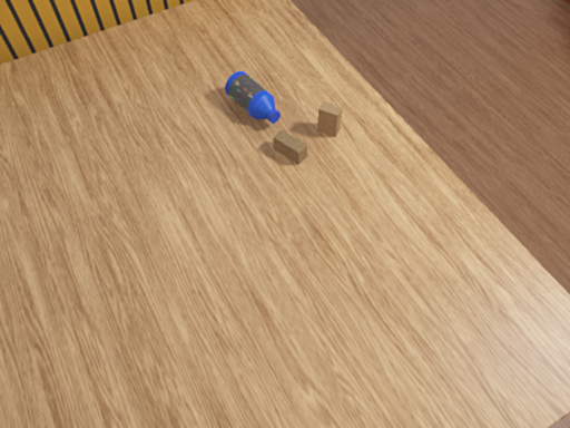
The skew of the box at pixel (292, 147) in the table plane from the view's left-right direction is 39°.
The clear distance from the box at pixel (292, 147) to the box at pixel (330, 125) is 74 millimetres.
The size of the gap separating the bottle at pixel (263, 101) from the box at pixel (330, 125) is 85 millimetres.
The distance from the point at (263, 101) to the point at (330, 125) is 157 millimetres.
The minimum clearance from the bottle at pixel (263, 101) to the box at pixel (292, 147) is 41 millimetres.
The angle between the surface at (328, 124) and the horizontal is 90°.
